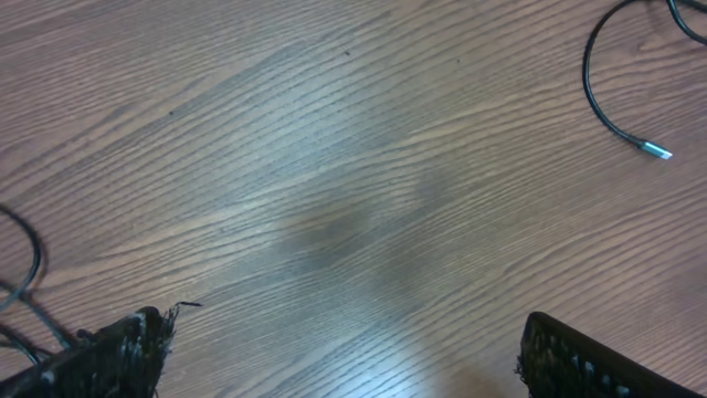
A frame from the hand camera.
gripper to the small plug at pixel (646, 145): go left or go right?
right

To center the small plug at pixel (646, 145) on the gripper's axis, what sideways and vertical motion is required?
right 309 mm, then down 34 mm

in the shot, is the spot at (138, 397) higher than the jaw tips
no

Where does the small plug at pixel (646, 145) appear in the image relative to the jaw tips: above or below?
above

